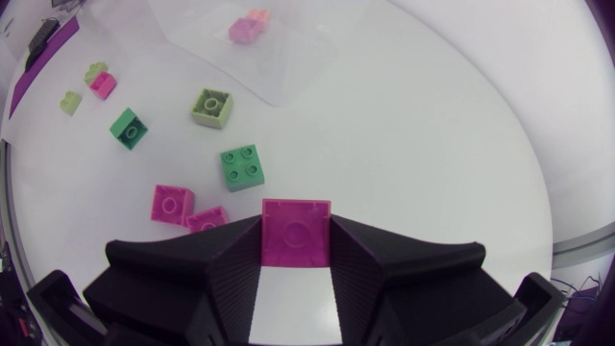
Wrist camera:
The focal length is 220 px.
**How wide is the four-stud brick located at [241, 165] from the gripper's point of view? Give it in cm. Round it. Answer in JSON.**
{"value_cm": 3}

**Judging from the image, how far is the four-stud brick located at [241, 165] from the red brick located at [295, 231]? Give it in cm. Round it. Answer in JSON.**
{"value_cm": 10}

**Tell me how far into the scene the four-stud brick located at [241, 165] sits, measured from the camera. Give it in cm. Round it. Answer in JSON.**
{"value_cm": 18}

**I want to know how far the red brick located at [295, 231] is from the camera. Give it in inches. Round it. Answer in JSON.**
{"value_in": 4}

